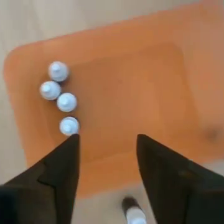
Q1. Alignment to the orange tray located at (143, 88), two components please: lateral and vertical.
A1. right: 4.5 cm, up: 0.2 cm

Q2. Give me the depth of the orange tray located at (143, 88).
A2. 22.5 cm

